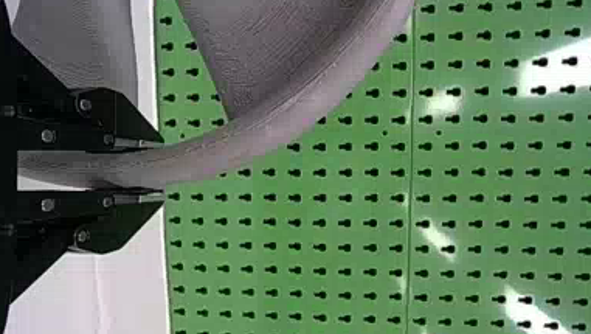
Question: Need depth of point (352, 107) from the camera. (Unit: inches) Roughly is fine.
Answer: 25 in

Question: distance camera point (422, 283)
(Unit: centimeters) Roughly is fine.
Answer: 66 cm

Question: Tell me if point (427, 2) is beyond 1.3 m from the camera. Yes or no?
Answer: No

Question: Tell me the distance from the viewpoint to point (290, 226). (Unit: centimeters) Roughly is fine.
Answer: 67 cm

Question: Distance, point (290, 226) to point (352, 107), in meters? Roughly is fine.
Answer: 0.26 m

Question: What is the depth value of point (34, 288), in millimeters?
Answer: 391 mm

